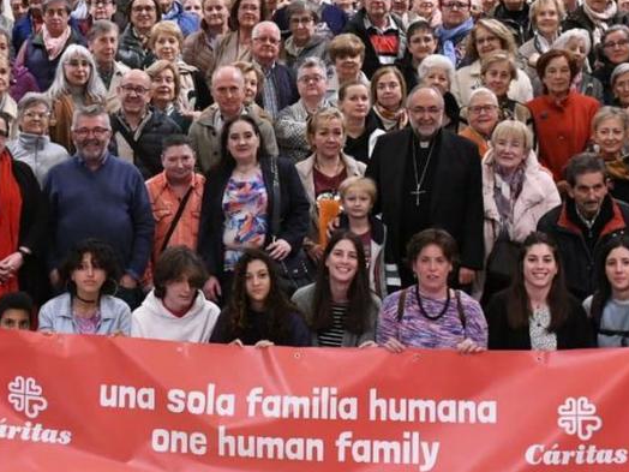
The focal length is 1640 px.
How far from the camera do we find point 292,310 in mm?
7931

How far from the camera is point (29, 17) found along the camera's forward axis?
11828 mm

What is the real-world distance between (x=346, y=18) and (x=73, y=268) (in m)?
4.90

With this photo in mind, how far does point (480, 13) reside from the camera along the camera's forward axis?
13.0 metres

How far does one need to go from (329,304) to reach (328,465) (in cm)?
85

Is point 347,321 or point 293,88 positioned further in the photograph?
point 293,88

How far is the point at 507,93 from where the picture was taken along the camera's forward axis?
10.0 metres

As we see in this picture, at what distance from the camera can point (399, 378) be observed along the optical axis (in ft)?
25.0

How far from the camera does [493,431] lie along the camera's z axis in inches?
299

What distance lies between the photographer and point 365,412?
7.62m

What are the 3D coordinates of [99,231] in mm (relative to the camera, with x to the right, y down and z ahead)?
(-1135, -26, 8597)

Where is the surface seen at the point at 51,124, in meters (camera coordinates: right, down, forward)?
(-1.56, -0.66, 9.64)

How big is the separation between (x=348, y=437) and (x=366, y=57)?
4300mm

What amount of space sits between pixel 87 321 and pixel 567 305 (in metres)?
2.31

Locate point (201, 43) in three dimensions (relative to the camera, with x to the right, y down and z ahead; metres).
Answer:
(-0.77, -1.31, 11.18)

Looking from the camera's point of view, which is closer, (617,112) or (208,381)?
(208,381)

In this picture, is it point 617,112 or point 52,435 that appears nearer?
point 52,435

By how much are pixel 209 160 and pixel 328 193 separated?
0.84 m

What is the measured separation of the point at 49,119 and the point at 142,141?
0.55 m

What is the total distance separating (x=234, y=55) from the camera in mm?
10957

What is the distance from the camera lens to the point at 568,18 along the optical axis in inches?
462
